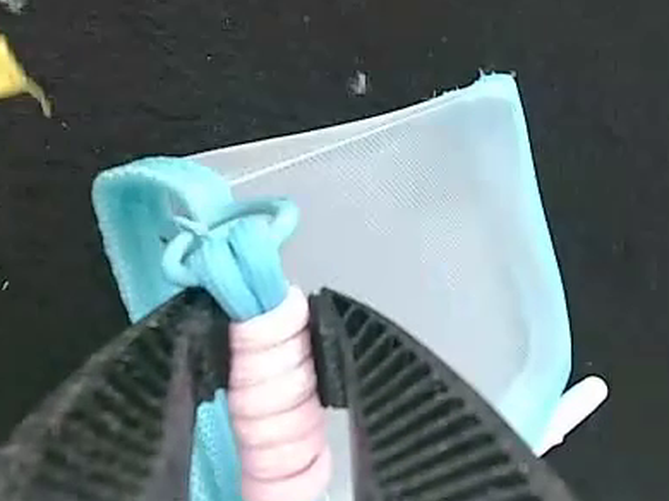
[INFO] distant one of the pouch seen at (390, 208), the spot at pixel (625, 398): The spot at pixel (625, 398)
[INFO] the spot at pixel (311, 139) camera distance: 0.280 m
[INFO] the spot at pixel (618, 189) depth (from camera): 0.371 m
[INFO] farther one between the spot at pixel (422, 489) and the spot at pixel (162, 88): The spot at pixel (162, 88)
